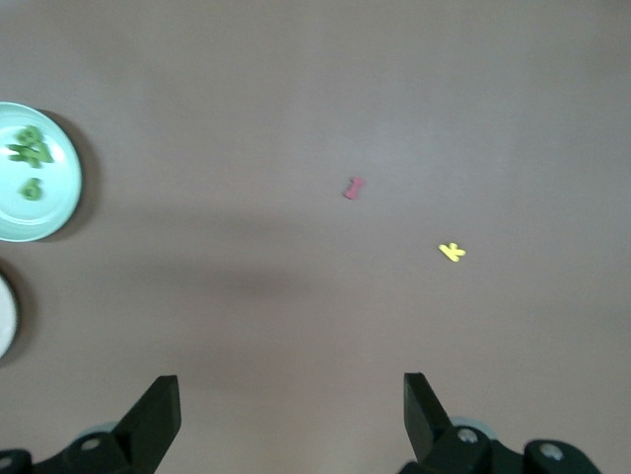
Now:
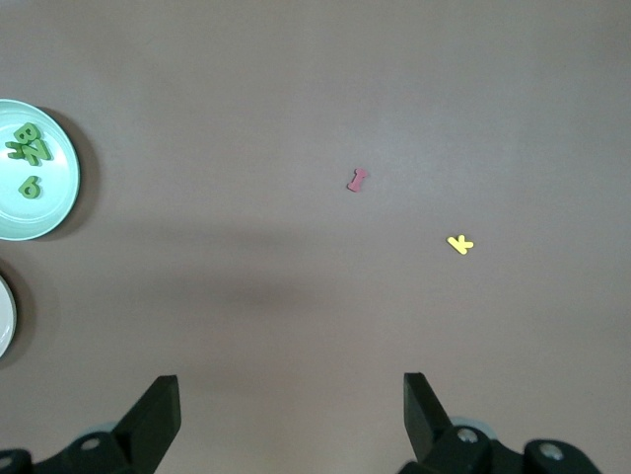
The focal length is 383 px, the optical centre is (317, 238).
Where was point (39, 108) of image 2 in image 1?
[40, 111]
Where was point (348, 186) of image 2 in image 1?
[345, 193]
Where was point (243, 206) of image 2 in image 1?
[242, 211]
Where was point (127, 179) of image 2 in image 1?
[128, 182]
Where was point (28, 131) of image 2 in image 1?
[29, 134]
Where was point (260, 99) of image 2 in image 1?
[260, 106]
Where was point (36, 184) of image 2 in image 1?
[38, 186]
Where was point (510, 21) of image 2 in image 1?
[505, 36]
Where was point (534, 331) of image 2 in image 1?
[521, 335]
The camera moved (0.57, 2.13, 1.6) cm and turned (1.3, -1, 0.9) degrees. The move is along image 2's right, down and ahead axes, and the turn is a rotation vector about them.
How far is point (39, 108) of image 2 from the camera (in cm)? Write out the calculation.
Same point in image 1: (40, 111)
Lens distortion: small
Without the rotation = (40, 111) rotated by (-1.3, 1, -0.9) degrees = (50, 126)
Shift in y = 126 - 108 = 18 px
Pixels from centre = 126 - 238 = -112 px
Depth = (focal length * move down - pixels from centre * move ahead) / shift = (383 * 2.13 - (-112) * 1.6) / 18 = (815.79 - (-179.2)) / 18 = 994.99 / 18 = 55.3 cm
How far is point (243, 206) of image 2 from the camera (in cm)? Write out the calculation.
Same point in image 1: (242, 211)
Lens distortion: small
Without the rotation = (242, 211) rotated by (-1.3, 1, -0.9) degrees = (249, 221)
Shift in y = 221 - 206 = 15 px
Pixels from centre = 221 - 238 = -17 px
Depth = (focal length * move down - pixels from centre * move ahead) / shift = (383 * 2.13 - (-17) * 1.6) / 15 = (815.79 - (-27.2)) / 15 = 842.99 / 15 = 56.2 cm
